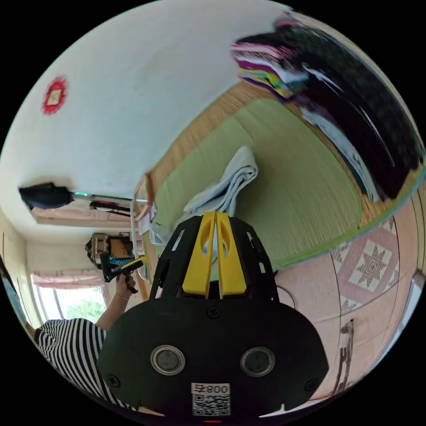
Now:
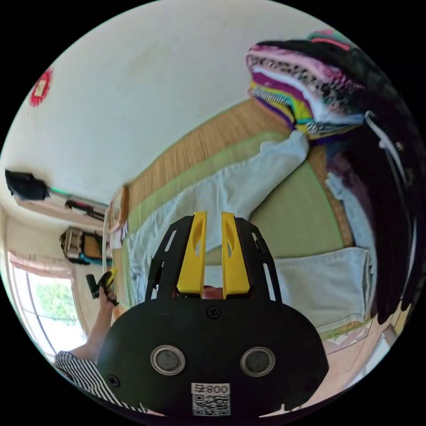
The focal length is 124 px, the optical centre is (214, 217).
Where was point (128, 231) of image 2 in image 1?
[156, 210]
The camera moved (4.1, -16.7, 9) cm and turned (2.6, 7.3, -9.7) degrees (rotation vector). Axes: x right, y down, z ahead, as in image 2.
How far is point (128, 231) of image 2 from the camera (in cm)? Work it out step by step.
In image 1: (156, 210)
Lens distortion: too large to triangulate
Depth by eye ≈ 59.8 cm
